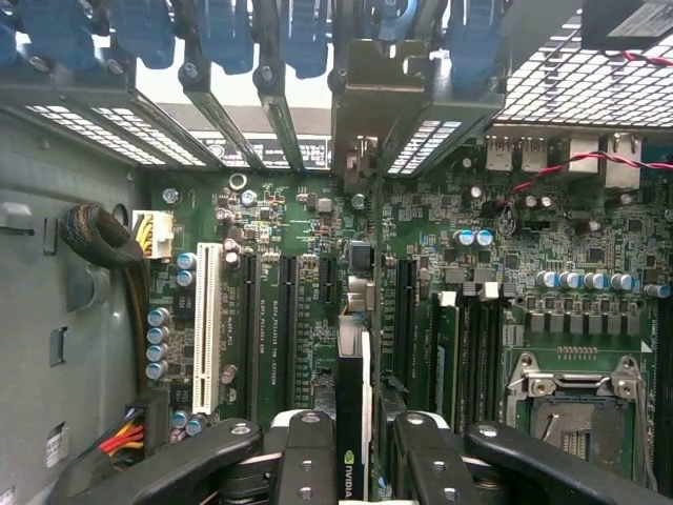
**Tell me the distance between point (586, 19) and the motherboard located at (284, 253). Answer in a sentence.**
The distance is about 162 mm.

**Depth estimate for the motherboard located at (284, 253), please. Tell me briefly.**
Maybe 220 mm.

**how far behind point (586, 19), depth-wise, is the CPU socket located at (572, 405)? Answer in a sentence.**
It's 131 mm farther away.

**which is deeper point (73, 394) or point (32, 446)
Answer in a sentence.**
Point (73, 394) is the more distant one.

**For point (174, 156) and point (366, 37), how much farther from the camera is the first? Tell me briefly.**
85 mm more distance.

